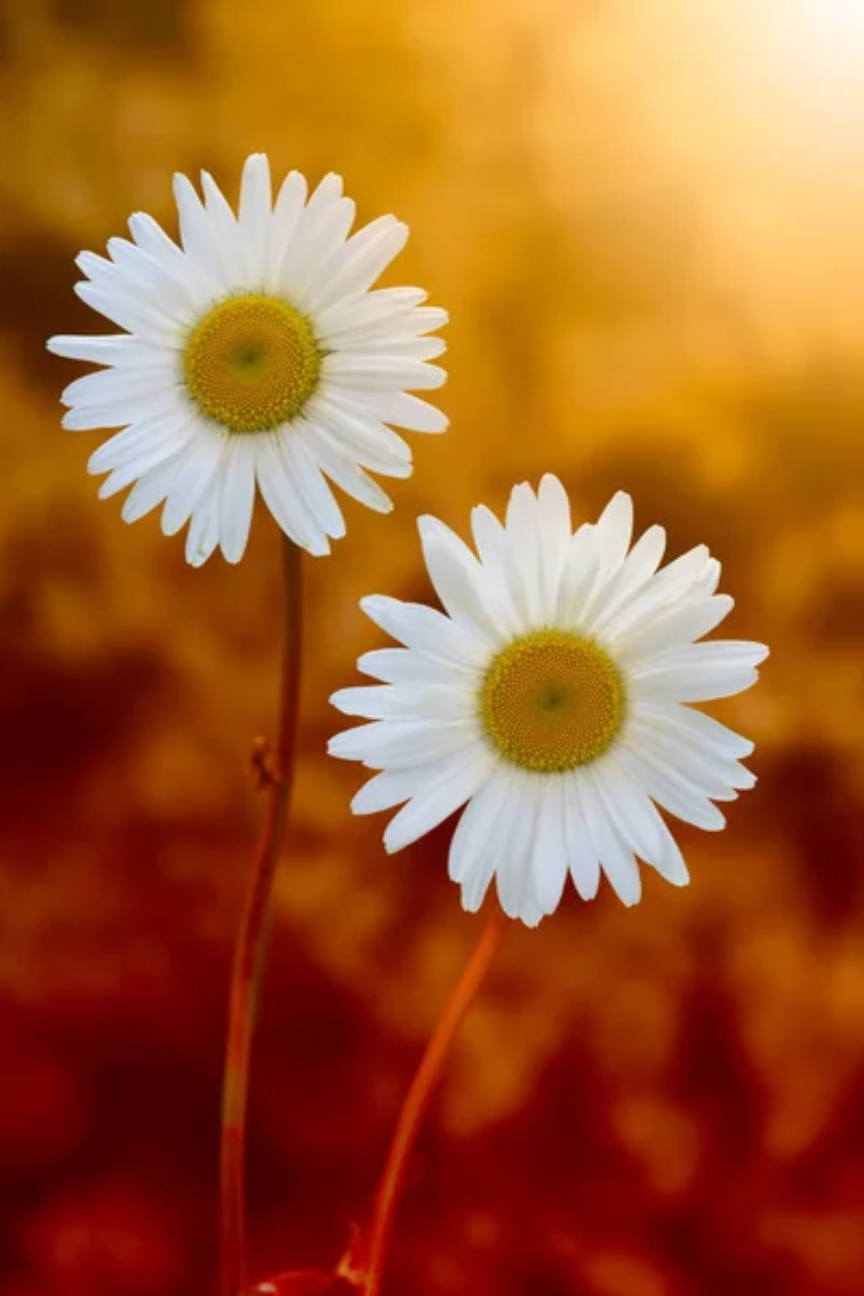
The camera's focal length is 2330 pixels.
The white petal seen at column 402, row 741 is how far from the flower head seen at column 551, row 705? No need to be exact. approx. 2 cm
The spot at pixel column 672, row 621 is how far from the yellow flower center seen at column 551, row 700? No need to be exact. approx. 2 cm
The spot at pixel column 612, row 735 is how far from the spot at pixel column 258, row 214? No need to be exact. approx. 8 cm
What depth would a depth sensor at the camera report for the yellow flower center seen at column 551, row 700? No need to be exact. approx. 28 cm
